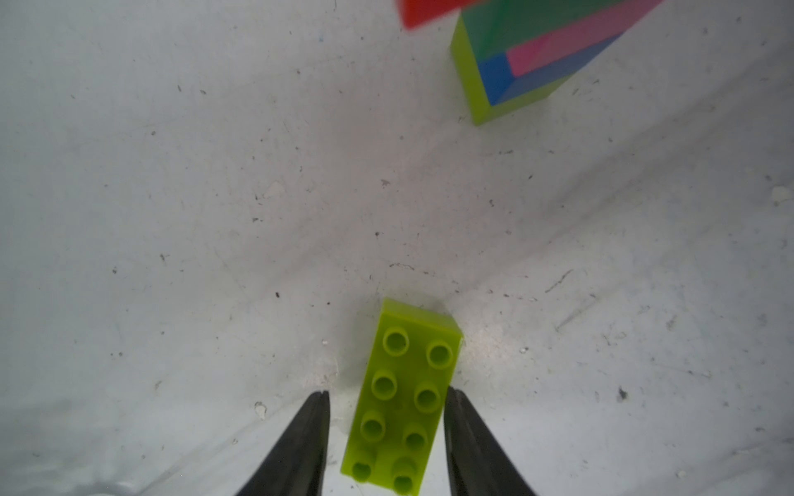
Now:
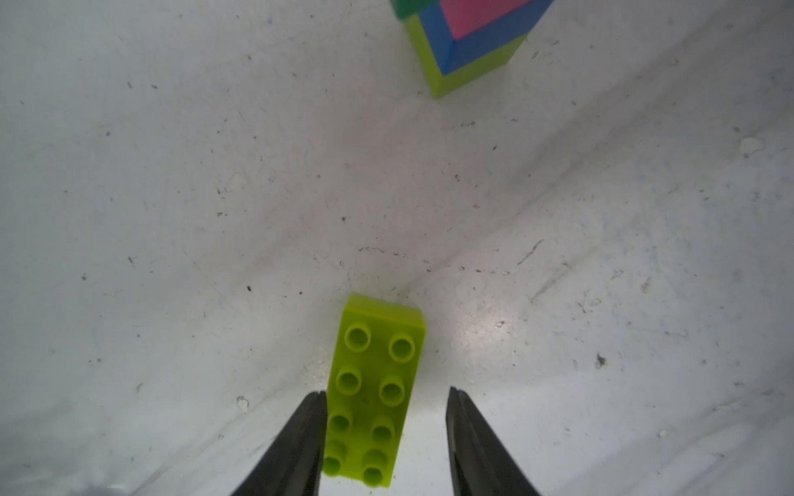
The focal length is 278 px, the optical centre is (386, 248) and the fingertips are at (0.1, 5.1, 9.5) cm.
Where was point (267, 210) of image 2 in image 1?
[302, 219]
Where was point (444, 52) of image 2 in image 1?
[497, 85]
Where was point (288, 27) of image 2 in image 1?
[338, 46]
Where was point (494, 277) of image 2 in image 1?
[521, 303]
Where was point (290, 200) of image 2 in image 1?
[326, 211]
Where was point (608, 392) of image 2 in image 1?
[628, 427]
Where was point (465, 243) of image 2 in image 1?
[495, 267]
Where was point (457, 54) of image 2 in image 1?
[510, 89]
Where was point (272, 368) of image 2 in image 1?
[293, 376]
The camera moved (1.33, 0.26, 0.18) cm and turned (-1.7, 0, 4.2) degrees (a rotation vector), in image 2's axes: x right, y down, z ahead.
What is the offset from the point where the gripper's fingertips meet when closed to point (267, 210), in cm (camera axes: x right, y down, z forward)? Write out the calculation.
Match in image 1: (302, 219)
Lens distortion: small
Without the rotation = (302, 219) rotated by (1.7, 0, -4.2) degrees = (300, 217)
Parallax in x = 300 - 267 = 33 px
Pixels from centre = 300 - 386 = -86 px
Depth = (focal length * move right - pixels from centre * move ahead) / parallax = (278 * 1.33 - (-86) * 0.18) / 33 = (369.74 - (-15.48)) / 33 = 385.22 / 33 = 11.7 cm
Right of the camera = (x - centre x) * depth / focal length = (267 - 386) * 11.7 / 278 = -5.0 cm
Down from the camera = (y - centre y) * depth / focal length = (210 - 248) * 11.7 / 278 = -1.6 cm
From the fingertips = (right, down, depth) - fingertips = (-5.0, -1.6, 11.7) - (0.1, 5.1, 9.5) = (-5.1, -6.7, 2.2) cm
Between the fingers? no
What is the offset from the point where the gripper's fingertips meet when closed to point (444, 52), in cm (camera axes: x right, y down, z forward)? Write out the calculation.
Match in image 1: (497, 85)
Lens distortion: small
Without the rotation = (497, 85) rotated by (1.7, 0, -4.2) degrees = (486, 66)
Parallax in x = 486 - 444 = 42 px
Pixels from centre = 486 - 386 = 100 px
Depth = (focal length * move right - pixels from centre * move ahead) / parallax = (278 * 1.33 - 100 * 0.18) / 42 = (369.74 - 18) / 42 = 351.74 / 42 = 8.4 cm
Right of the camera ≈ 1.8 cm
Down from the camera ≈ -5.5 cm
From the fingertips = (right, down, depth) - fingertips = (1.8, -5.5, 8.4) - (0.1, 5.1, 9.5) = (1.7, -10.6, -1.1) cm
Between the fingers? no
